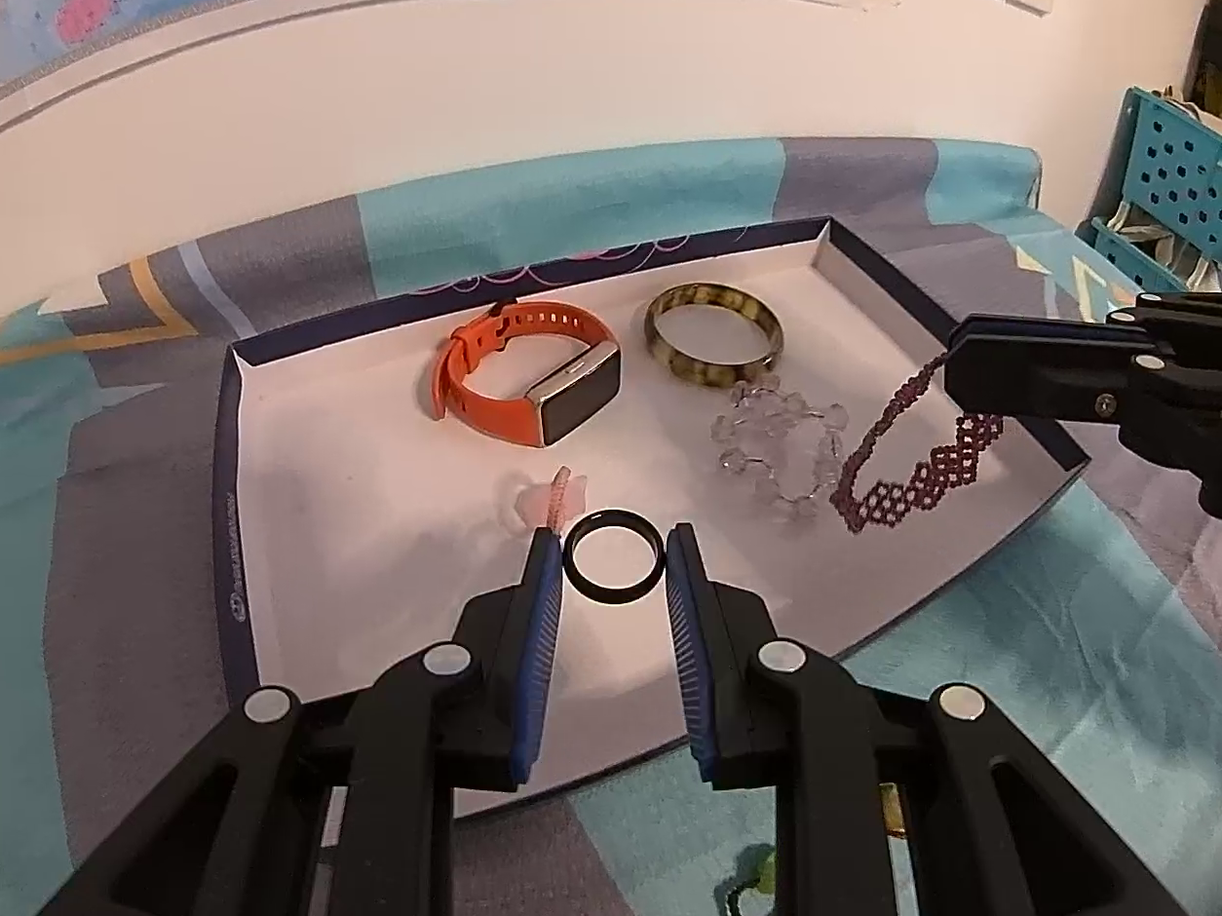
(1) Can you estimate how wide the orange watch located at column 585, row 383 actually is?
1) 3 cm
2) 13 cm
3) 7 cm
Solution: 3
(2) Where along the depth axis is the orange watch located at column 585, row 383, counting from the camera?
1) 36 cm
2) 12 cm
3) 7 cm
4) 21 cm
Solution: 4
